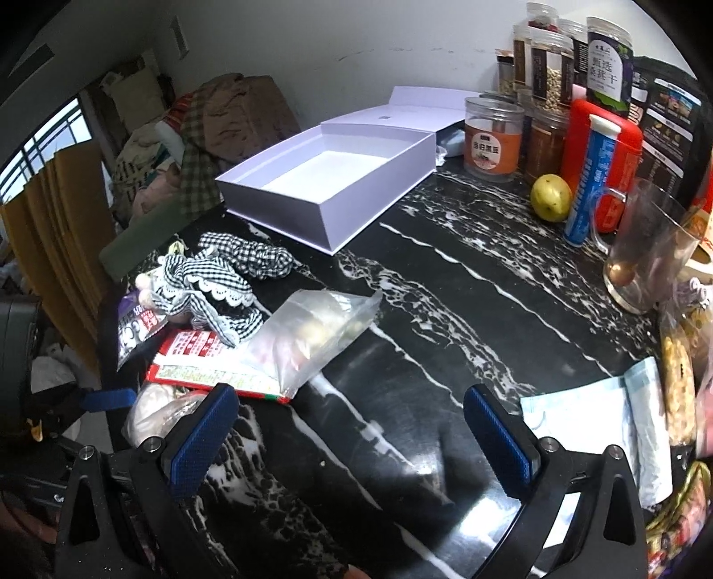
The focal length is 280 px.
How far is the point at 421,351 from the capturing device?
0.608 feet

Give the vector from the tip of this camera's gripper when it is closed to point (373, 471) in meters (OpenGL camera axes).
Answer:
(0.012, -0.062, -0.011)

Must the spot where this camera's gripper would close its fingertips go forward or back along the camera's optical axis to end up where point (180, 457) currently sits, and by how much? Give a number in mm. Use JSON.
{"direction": "back", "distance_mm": 68}

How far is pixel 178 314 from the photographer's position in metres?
0.18

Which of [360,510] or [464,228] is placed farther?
[464,228]

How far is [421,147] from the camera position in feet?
0.97

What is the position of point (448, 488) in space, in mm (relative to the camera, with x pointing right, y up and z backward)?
(56, -106, -125)

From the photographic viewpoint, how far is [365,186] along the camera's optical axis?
0.825ft

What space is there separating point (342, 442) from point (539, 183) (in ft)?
1.04

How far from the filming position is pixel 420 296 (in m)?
0.21

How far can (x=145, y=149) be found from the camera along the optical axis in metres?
1.31

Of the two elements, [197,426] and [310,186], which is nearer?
[197,426]

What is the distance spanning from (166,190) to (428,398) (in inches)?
46.44

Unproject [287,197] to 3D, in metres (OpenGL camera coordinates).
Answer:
(-0.061, 0.101, -0.242)

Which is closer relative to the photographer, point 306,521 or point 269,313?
point 306,521

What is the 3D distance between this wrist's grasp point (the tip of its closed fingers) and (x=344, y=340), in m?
0.04

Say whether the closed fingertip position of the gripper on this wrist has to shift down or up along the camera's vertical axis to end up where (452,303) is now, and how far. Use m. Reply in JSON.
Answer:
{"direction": "up", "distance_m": 0.038}

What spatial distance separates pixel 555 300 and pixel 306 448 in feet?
0.74

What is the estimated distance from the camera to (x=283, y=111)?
0.78m

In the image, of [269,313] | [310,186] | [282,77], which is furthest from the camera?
[282,77]

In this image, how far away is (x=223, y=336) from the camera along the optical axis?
18.5 cm

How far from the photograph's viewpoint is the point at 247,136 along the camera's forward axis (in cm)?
72.9

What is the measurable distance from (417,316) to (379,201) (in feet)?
0.48

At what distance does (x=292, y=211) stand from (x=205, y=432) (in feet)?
0.73

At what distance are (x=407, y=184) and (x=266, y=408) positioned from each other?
0.945 feet

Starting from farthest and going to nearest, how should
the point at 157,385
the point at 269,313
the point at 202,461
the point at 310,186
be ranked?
the point at 310,186 → the point at 269,313 → the point at 157,385 → the point at 202,461

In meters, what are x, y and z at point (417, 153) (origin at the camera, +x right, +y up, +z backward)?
(0.081, 0.186, -0.296)
